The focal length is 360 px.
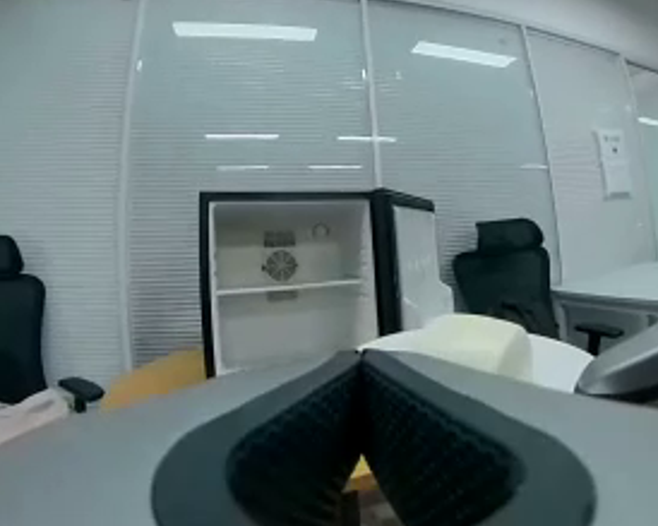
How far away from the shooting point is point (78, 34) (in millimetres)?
1198

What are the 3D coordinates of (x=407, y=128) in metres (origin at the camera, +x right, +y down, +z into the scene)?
(0.356, -0.608, 1.542)

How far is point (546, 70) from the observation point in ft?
5.745

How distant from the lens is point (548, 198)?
175.1cm

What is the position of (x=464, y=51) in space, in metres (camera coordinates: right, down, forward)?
(0.722, -1.104, 1.615)

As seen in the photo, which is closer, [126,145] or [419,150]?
[126,145]

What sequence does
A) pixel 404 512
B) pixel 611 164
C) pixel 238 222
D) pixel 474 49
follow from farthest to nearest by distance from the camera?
pixel 611 164
pixel 474 49
pixel 238 222
pixel 404 512

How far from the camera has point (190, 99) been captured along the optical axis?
52.20 inches

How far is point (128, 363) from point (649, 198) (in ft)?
10.552

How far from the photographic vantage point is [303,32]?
4.664 feet

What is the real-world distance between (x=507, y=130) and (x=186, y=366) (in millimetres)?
1799

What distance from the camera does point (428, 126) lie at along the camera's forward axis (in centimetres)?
156.5

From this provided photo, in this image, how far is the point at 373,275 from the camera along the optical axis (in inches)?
32.78

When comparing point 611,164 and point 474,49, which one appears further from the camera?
point 611,164

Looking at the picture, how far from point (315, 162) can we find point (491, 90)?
1.064 meters

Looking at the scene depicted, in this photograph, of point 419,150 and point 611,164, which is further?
point 611,164

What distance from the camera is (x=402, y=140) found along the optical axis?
1535mm

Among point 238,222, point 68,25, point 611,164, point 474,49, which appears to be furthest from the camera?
point 611,164

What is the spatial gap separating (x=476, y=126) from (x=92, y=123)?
1.753m

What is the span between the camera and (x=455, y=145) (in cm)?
160.2

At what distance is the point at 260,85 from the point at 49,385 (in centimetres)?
147.2

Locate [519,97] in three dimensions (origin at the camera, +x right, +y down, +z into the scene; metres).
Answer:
(1.069, -0.891, 1.701)

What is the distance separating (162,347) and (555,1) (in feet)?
10.071
